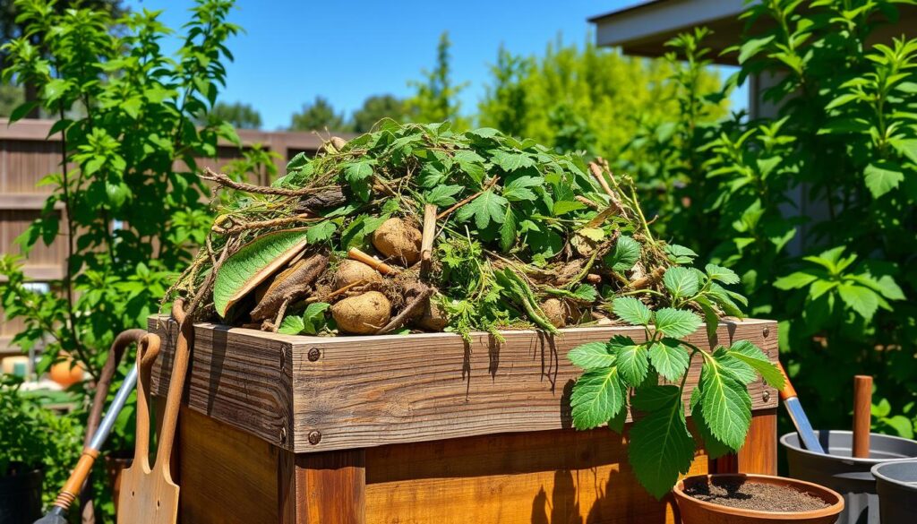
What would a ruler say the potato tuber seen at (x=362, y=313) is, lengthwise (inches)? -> That's around 3.3 in.
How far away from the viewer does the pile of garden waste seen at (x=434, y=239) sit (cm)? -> Maybe 201.1 cm.
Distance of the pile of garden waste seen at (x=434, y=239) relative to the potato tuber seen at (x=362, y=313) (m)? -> Estimated: 0.209 m.
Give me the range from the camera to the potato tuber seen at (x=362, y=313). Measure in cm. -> Somewhere near 186.3 cm.
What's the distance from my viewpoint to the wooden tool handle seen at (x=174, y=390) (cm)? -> Maybe 203.2 cm.
